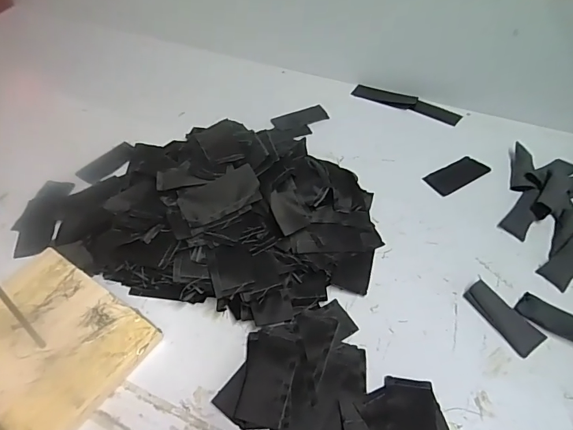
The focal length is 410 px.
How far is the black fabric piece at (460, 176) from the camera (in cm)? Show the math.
Edges: (422, 178), (490, 168)
True size ≈ 12.3 cm
Size in the image = √((490 - 422)² + (178 - 168)²) = 69 px
Depth = focal length × true size / size in the image = 410 × 12.3 / 69 = 73.1 cm
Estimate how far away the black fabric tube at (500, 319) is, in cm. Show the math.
Edges: (472, 285), (535, 348)
True size ≈ 12.0 cm
Size in the image = √((535 - 472)² + (348 - 285)²) = 89 px
Depth = focal length × true size / size in the image = 410 × 12.0 / 89 = 55.3 cm
